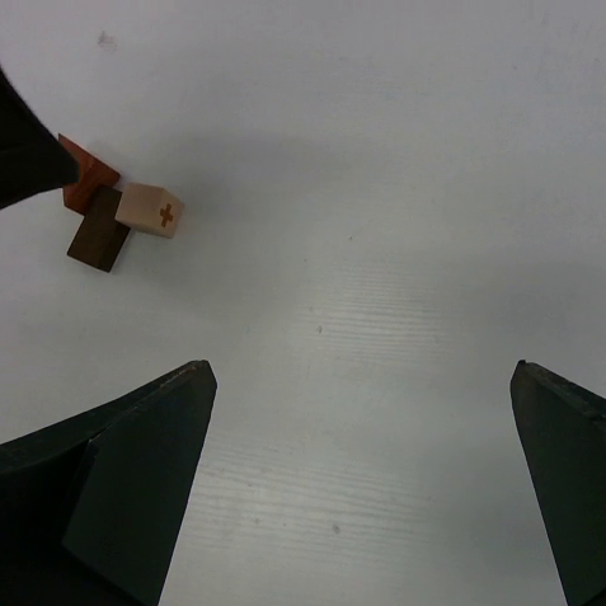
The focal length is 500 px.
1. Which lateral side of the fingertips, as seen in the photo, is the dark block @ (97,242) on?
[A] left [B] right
A
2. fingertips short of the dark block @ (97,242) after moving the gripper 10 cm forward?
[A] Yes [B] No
A
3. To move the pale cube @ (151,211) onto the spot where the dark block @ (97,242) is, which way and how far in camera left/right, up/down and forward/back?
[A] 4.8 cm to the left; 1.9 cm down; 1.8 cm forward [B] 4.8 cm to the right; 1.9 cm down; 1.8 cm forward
A
